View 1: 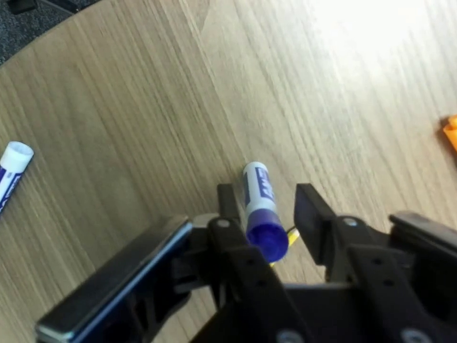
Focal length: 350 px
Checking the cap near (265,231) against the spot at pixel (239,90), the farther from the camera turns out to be the spot at pixel (239,90).
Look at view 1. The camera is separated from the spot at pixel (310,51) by 0.25 m.
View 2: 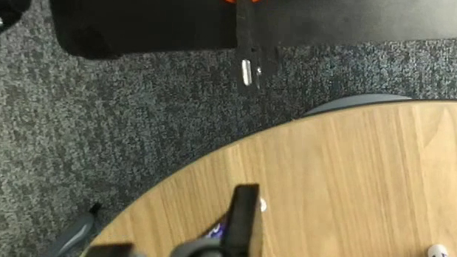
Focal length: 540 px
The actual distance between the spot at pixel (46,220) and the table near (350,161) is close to 1.18 m.
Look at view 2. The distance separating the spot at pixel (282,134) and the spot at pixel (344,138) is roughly 0.06 m.
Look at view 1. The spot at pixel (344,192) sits 0.27 m from the camera.
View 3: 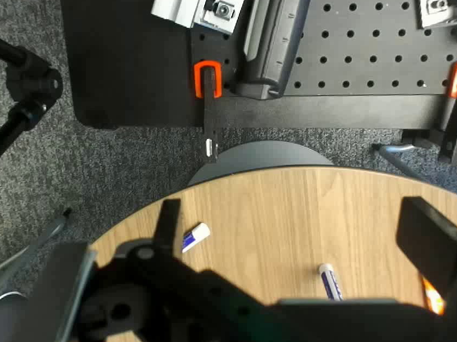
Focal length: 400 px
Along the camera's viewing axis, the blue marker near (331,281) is 0.53 m out.
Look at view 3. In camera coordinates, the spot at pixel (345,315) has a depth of 0.09 m.
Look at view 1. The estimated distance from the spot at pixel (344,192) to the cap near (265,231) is 0.17 m.
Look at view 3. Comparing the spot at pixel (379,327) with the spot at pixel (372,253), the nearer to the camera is the spot at pixel (379,327).
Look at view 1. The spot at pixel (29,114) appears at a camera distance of 0.26 m.
